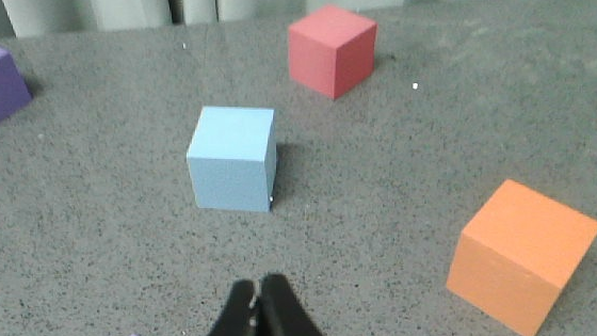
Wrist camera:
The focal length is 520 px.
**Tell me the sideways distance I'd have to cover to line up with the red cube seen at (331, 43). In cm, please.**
right by 6.3

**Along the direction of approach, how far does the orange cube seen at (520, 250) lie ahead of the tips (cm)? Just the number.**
17.4

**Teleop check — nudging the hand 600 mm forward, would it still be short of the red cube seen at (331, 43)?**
Nope

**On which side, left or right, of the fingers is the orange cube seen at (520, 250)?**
right

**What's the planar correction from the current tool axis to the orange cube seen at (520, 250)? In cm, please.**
right by 14.9 and down by 7.7

